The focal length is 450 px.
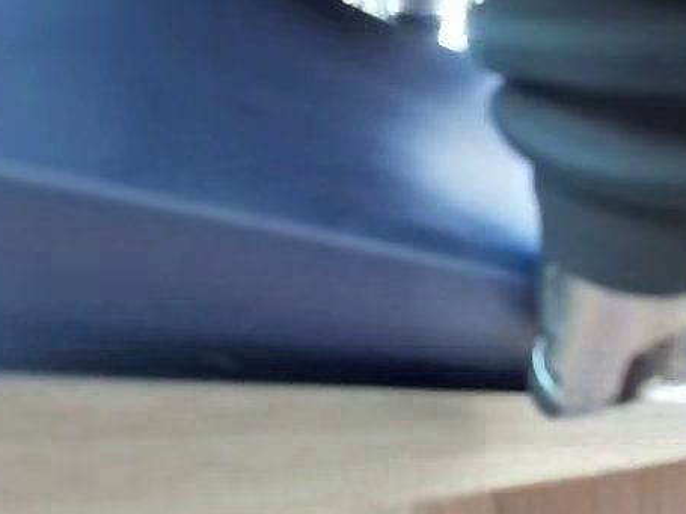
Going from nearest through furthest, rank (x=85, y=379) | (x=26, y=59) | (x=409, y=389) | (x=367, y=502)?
(x=26, y=59)
(x=85, y=379)
(x=367, y=502)
(x=409, y=389)

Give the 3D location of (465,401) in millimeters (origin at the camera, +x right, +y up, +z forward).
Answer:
(28, -34, 105)

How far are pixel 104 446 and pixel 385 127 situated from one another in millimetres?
63

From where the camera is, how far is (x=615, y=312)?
73 millimetres

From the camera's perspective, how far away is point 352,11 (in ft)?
0.296

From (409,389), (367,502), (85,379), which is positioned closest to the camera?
(85,379)

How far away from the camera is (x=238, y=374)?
0.272ft

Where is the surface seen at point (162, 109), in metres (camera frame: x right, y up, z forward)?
(-0.020, 0.017, 0.054)

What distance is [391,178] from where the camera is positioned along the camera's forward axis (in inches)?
2.89

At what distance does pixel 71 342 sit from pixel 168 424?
1.8 cm

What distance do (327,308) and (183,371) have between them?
27 millimetres

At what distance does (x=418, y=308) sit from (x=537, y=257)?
0.085 feet

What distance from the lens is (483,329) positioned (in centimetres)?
9.8

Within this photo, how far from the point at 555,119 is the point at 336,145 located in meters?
0.032

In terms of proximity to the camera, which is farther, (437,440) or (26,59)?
(437,440)

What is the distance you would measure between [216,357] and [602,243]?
0.063m

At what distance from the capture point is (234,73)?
6.1 centimetres

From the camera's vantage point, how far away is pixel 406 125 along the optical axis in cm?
8.5

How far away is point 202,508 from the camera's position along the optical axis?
7.4cm

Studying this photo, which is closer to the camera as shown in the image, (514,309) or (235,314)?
(235,314)

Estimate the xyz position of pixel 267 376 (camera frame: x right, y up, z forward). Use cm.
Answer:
(-1.3, -2.1, 8.6)

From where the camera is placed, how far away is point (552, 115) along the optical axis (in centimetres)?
5.9
